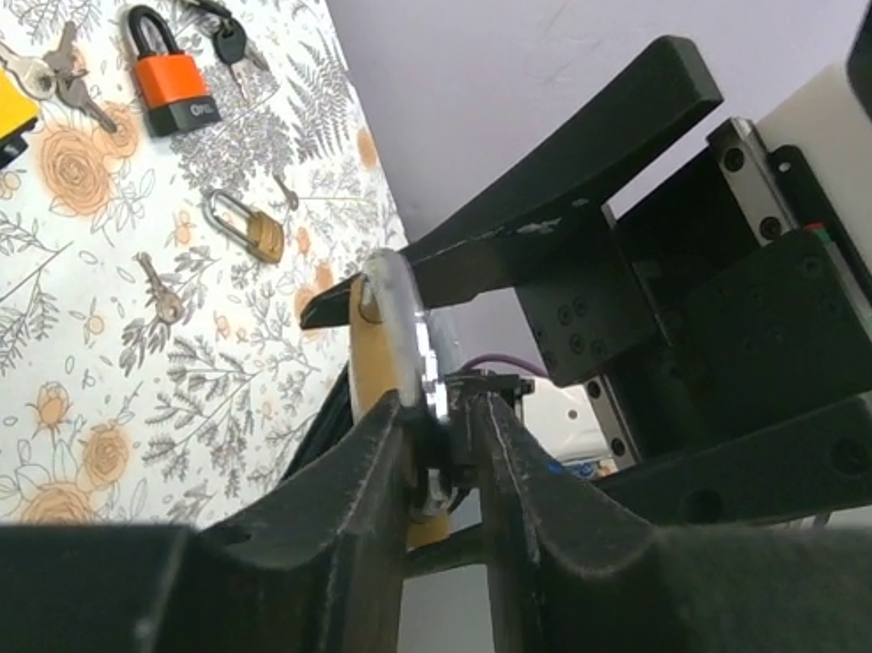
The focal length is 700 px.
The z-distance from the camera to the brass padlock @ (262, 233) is 0.470 metres.
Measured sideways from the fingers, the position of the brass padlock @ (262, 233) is 0.128 metres to the left.
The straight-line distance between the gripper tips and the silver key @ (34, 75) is 0.292 metres.
